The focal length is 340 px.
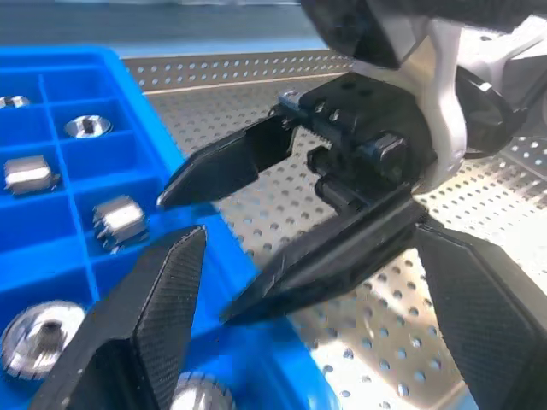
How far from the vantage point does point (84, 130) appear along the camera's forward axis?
0.26 meters

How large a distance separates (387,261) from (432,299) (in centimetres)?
2.7

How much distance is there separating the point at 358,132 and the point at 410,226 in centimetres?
4.1

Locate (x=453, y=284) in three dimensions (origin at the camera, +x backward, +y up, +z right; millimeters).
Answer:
(-83, -20, 44)

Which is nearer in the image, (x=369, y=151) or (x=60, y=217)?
(x=369, y=151)

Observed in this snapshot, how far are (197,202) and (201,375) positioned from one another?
79 millimetres

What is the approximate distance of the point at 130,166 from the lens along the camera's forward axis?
25.8cm

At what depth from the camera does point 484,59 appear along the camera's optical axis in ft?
0.49

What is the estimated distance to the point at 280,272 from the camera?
105mm

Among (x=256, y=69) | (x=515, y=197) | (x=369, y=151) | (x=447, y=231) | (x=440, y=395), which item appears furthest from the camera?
(x=256, y=69)

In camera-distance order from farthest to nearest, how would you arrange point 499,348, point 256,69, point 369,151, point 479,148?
point 256,69 → point 479,148 → point 369,151 → point 499,348

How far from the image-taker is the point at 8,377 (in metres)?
0.14

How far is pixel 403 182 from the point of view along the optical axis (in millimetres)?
131

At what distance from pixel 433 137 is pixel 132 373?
130 mm

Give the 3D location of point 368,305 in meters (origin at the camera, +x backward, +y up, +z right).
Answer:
(-0.228, -0.069, 0.063)

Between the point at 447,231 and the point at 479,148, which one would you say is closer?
the point at 447,231

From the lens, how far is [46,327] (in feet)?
0.49

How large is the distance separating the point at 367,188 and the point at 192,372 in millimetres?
113

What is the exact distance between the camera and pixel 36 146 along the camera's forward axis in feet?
0.73

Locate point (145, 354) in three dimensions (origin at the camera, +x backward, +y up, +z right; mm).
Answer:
(-63, -28, -25)

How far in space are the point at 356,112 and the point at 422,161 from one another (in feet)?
0.11

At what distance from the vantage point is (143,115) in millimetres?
243

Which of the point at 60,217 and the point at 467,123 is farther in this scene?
the point at 60,217
